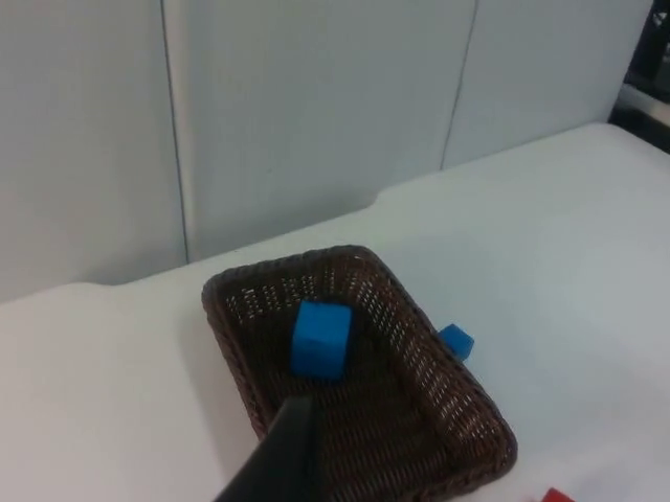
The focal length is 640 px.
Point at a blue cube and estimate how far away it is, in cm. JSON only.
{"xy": [455, 341], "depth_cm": 63.8}
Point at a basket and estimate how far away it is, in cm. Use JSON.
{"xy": [228, 349], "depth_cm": 55.5}
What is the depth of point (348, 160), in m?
0.826
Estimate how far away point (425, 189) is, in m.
0.909
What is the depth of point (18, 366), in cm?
61.2
